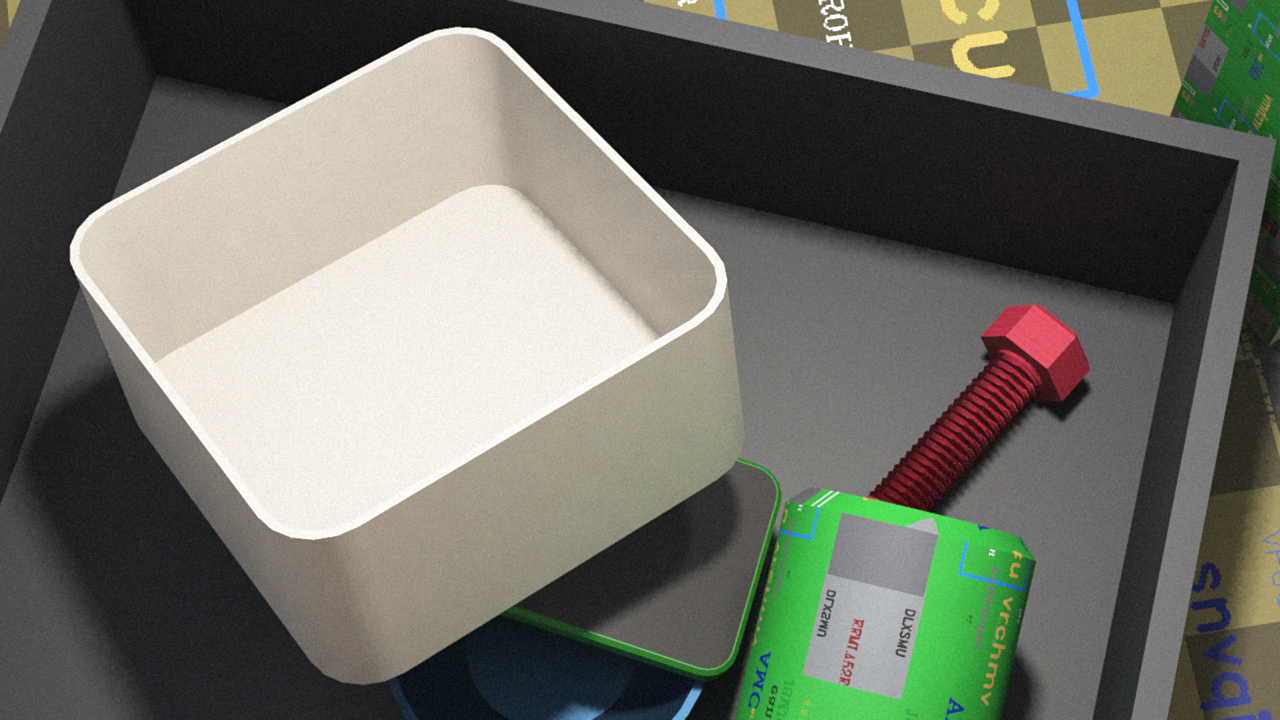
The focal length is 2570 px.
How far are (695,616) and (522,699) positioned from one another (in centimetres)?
7.2

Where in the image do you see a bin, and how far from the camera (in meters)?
(414,346), 0.838 meters

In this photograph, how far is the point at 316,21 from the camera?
0.876m

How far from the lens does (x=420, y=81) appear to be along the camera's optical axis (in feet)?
2.743

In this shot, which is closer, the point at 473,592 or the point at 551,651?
the point at 473,592

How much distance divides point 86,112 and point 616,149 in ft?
0.605

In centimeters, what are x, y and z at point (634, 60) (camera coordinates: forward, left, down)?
(84.2, 0.2, -9.8)

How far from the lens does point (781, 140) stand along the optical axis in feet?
2.850

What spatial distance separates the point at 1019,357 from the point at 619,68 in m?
0.168

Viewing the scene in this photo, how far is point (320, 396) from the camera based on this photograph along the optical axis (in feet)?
2.718

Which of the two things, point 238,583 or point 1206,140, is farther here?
point 238,583

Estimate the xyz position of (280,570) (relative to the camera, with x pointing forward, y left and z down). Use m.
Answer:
(0.727, 0.102, 0.060)

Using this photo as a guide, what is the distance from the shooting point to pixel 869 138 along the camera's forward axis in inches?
33.49

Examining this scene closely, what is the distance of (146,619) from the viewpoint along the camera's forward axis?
0.875 m

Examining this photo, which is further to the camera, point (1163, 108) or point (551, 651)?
point (1163, 108)

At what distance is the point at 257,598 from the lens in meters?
0.877

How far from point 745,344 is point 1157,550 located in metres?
0.189

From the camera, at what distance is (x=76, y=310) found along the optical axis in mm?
917
